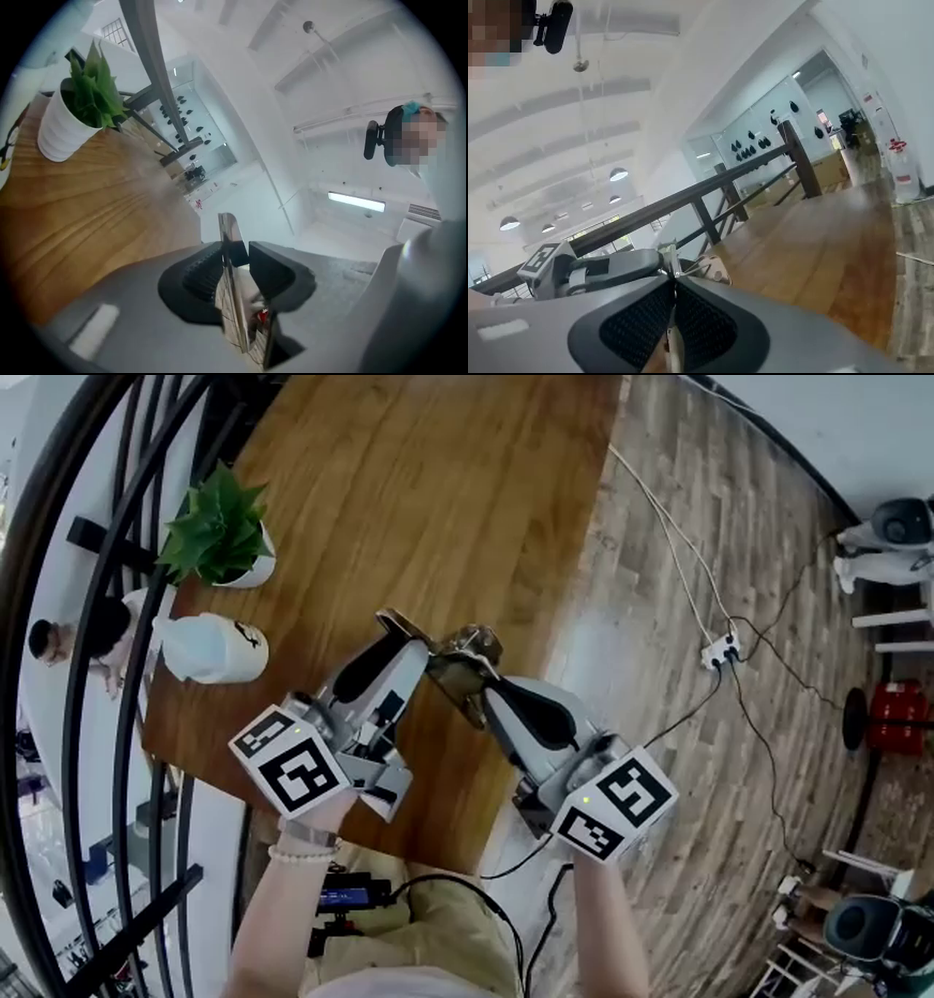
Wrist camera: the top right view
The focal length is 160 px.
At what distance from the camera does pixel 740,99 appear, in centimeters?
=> About 395.3 cm.
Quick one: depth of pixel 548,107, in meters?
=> It's roughly 2.130 m from the lens.
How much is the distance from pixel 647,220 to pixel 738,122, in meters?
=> They're about 4.294 m apart.
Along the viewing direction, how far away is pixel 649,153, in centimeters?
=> 487.8 cm.
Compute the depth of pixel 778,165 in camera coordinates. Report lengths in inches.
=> About 152.9 in from the camera.
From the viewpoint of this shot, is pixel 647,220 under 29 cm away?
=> No.
